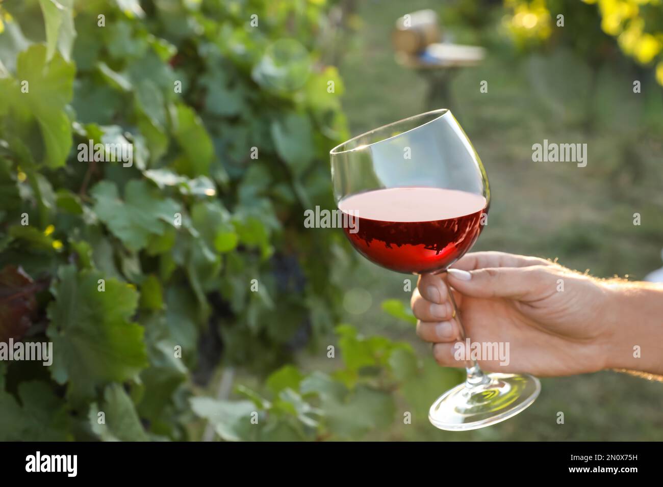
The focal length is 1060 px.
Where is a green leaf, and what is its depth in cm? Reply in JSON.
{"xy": [93, 332], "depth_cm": 84.1}
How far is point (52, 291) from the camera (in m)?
0.825
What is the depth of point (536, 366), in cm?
103.2
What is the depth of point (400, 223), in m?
0.798
